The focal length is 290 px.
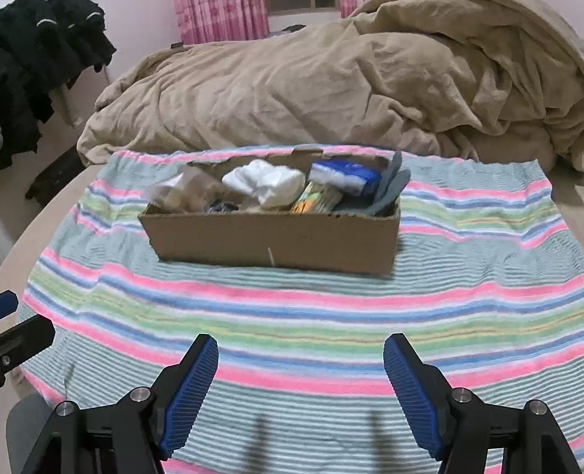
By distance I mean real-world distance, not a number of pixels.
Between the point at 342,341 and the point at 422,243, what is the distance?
140mm

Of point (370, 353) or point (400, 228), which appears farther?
point (400, 228)

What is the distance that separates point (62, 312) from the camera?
284mm

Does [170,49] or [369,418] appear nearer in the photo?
[369,418]

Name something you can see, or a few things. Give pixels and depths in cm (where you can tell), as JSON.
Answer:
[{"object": "cardboard box", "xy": [272, 241], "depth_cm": 25.0}, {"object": "striped towel", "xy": [305, 310], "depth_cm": 24.1}, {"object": "clear bag", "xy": [180, 190]}, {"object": "crumpled tan duvet", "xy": [351, 75], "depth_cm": 38.8}]

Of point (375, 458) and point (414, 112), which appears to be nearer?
point (375, 458)

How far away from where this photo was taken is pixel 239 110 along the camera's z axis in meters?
0.48

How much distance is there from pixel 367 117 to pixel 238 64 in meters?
0.41

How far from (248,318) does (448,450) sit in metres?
0.21

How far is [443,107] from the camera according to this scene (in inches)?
14.54

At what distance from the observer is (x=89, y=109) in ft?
4.52

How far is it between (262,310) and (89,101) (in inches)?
77.29

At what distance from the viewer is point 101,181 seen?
1.411 ft

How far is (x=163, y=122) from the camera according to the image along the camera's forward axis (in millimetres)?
533

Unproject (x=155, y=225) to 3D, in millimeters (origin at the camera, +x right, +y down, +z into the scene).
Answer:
(-139, -14, 268)

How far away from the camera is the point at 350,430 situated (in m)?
0.16

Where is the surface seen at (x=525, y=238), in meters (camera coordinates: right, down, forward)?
(0.314, -0.006, 0.289)

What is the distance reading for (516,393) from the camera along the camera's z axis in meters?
0.16
